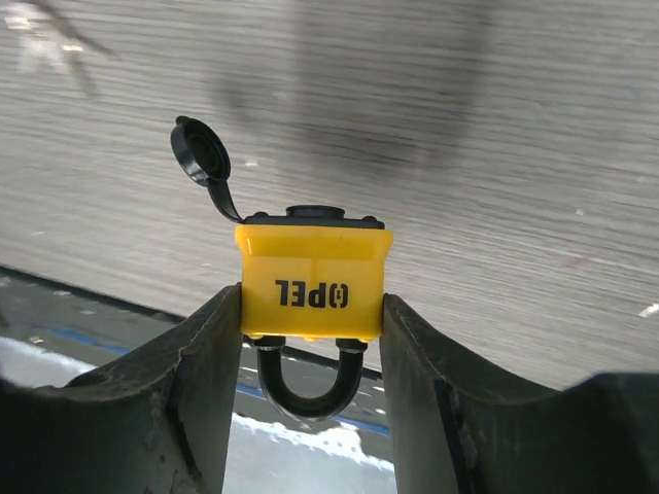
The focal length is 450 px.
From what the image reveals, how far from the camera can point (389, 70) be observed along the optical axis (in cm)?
13.2

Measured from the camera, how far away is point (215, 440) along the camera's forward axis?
0.096 meters

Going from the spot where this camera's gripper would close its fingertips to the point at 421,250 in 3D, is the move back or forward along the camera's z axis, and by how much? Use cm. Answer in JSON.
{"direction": "forward", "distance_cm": 2.9}

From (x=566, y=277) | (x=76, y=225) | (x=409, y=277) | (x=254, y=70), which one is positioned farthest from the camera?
(x=76, y=225)

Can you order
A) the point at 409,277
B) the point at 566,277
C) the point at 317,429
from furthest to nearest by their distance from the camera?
the point at 317,429 > the point at 409,277 > the point at 566,277

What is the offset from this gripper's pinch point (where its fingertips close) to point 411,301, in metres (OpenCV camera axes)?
(0.043, 0.007, 0.052)

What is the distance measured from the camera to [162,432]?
0.064 m

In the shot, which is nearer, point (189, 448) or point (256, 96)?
point (189, 448)

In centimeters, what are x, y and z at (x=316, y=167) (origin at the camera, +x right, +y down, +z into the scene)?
(-0.5, -2.9, 16.5)

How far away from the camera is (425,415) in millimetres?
79

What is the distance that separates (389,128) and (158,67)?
84mm

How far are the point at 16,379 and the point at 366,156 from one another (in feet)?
1.684

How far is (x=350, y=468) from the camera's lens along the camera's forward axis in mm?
367

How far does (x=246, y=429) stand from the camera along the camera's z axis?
0.376 m

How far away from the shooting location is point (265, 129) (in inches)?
6.27

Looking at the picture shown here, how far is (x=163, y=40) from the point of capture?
14.6cm

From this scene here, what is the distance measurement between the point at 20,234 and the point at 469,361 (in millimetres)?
283

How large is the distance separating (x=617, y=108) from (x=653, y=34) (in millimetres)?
19

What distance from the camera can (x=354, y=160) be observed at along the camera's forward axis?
6.21 inches

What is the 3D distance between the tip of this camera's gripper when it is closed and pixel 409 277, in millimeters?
58

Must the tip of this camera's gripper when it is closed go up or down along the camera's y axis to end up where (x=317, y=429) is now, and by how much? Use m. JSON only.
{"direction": "down", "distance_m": 0.118}

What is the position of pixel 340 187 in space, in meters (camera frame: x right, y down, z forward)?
(0.004, -0.022, 0.168)

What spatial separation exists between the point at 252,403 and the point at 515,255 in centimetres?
23.7

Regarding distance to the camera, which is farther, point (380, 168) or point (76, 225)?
point (76, 225)

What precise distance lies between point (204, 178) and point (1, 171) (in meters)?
0.158

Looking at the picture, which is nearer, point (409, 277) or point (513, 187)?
point (513, 187)

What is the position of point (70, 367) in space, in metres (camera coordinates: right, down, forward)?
(-0.240, 0.112, 0.404)
